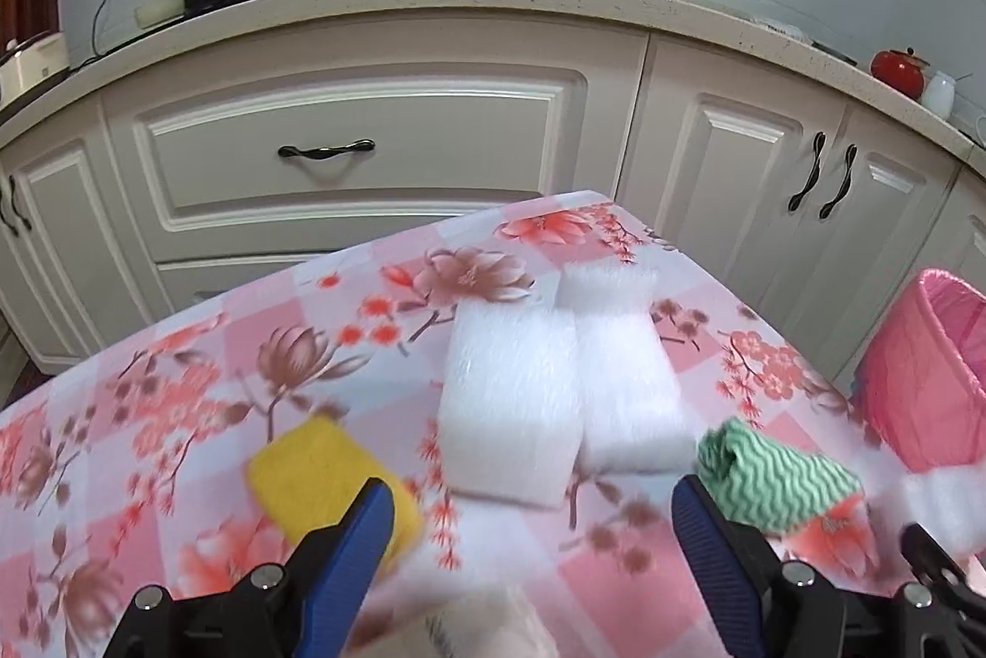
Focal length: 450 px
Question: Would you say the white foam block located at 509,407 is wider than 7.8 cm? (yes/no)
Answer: no

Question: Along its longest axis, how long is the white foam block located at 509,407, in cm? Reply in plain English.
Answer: around 7.9 cm

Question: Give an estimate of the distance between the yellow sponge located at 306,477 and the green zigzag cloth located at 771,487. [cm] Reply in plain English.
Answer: Looks like 18.7 cm.

